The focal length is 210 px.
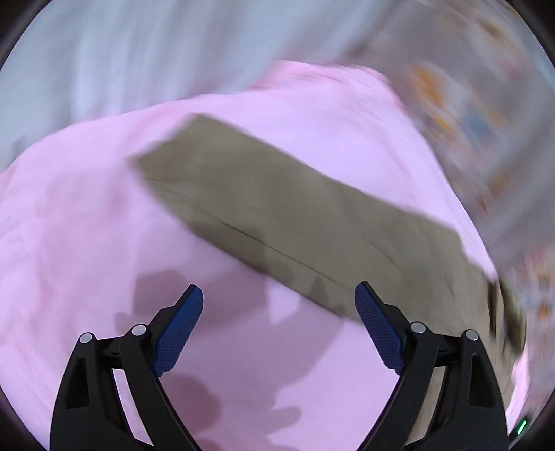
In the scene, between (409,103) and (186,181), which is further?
(409,103)

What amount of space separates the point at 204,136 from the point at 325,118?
0.497 ft

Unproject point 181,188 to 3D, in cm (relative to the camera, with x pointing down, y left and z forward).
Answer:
(-2.8, 7.3, 15.1)

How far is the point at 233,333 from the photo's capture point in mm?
125

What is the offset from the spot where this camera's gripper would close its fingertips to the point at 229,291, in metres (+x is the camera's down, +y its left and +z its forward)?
(0.011, 0.033, 0.009)

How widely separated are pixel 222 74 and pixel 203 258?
0.247 meters

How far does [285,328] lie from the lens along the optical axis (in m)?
0.140

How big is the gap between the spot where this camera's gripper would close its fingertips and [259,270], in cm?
2.7

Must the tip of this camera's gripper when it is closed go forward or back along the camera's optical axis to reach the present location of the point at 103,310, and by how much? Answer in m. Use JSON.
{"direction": "back", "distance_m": 0.035}

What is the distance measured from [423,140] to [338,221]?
0.372 metres

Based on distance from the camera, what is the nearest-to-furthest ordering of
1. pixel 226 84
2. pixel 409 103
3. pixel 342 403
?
pixel 342 403 → pixel 226 84 → pixel 409 103

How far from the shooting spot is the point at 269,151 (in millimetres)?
199

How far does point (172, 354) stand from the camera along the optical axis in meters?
0.066

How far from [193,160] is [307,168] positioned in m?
0.107

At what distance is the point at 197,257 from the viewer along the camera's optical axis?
0.466ft

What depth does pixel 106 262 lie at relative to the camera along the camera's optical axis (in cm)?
11.0

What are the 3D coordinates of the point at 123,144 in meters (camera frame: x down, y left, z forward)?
(-0.079, 0.151, 0.159)

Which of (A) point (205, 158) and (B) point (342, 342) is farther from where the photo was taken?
(A) point (205, 158)

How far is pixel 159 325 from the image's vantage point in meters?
0.068

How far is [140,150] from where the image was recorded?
6.28 inches

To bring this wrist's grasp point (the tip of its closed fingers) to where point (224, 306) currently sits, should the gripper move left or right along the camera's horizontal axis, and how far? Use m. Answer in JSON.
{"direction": "left", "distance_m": 0.035}

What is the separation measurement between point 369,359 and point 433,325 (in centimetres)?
9.0

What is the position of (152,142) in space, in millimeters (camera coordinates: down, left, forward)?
(-78, 117, 166)

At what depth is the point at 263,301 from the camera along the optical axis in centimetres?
14.5

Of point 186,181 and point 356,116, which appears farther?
point 356,116

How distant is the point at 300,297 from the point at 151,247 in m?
0.117

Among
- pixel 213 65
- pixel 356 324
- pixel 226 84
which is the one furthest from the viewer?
pixel 226 84
